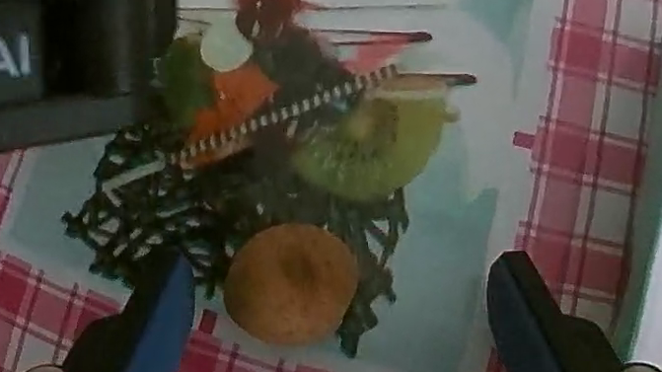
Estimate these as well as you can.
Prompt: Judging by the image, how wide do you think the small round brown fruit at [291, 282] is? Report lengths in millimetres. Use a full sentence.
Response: To grasp the small round brown fruit at [291, 282], the gripper must open about 24mm.

